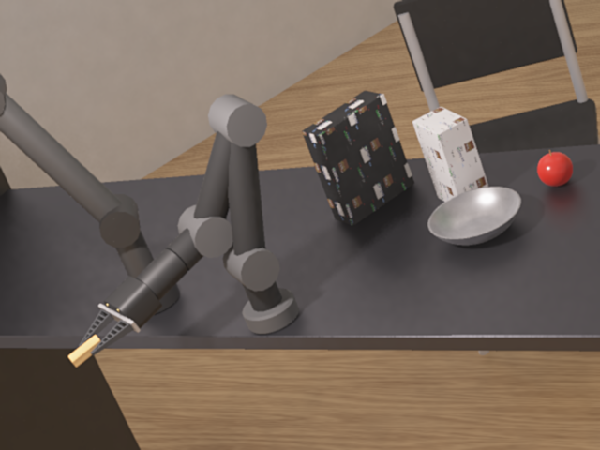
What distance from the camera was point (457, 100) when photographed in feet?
17.006

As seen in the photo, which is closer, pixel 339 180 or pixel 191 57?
pixel 339 180

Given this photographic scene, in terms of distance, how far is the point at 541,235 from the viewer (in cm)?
243.6

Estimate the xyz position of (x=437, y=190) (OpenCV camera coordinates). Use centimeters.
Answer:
(25.2, -6.3, 266.2)

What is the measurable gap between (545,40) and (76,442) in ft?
5.129

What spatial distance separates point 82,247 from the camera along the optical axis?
3019 mm

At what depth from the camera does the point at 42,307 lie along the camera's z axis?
2.841m

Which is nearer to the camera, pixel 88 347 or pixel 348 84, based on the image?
pixel 88 347

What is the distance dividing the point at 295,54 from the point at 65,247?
9.553 ft

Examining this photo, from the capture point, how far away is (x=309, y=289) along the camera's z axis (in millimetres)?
2547

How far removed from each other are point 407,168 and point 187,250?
1.743 ft

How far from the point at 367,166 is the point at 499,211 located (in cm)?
28.0

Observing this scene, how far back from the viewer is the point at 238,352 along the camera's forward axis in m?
4.205

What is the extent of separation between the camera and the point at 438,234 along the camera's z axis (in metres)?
2.503

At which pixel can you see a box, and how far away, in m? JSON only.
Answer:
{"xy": [358, 157], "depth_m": 2.667}

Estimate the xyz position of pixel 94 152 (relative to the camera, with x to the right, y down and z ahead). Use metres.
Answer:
(-0.768, -0.271, 5.420)

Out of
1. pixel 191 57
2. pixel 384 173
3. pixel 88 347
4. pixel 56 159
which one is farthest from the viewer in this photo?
pixel 191 57

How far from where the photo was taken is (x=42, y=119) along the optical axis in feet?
17.309
